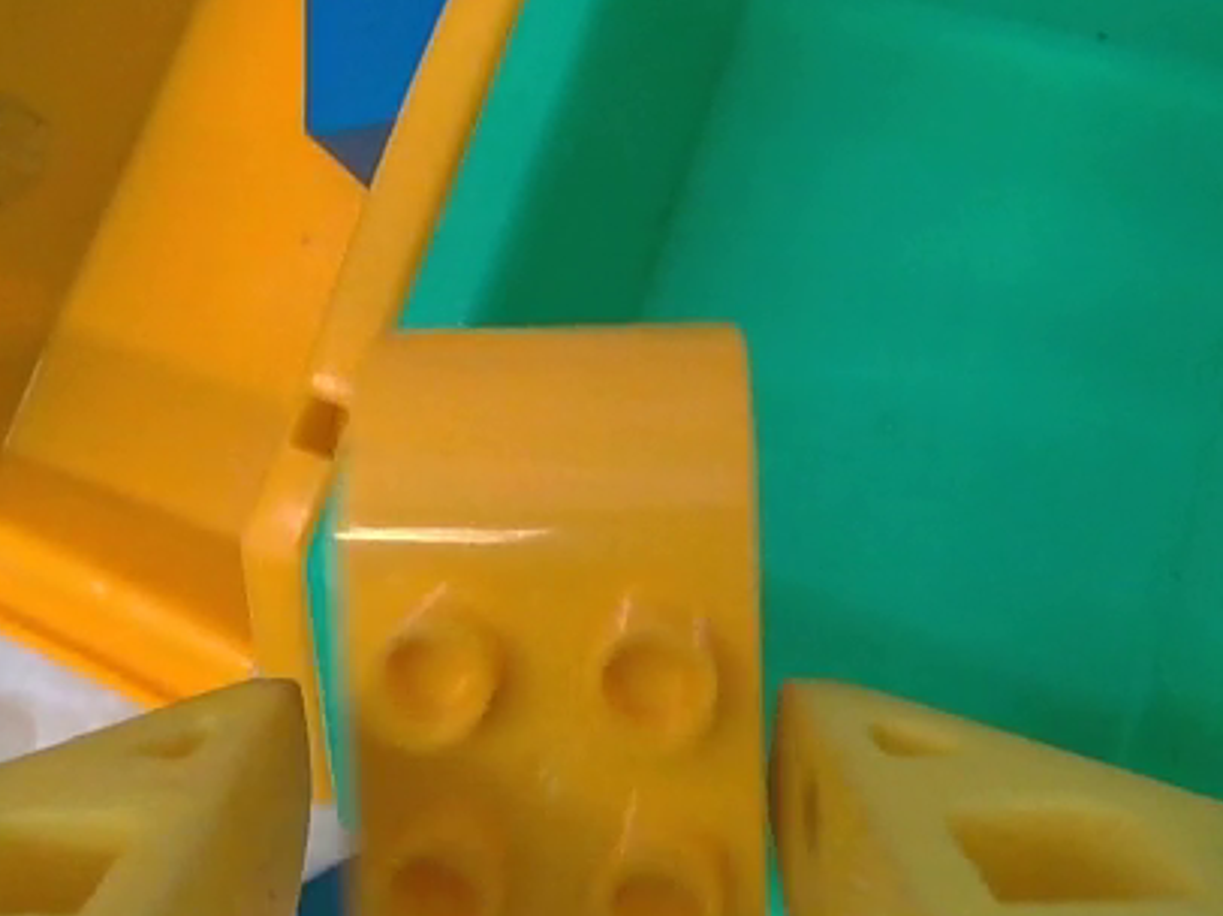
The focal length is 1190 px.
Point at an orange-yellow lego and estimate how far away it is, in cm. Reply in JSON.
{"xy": [546, 528], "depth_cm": 7.6}
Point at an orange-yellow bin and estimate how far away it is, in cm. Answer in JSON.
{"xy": [31, 293], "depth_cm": 24.7}
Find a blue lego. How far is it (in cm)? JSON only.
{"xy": [365, 22], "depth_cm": 21.4}
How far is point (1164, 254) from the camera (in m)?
0.20
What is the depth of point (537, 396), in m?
0.08
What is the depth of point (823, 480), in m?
0.21
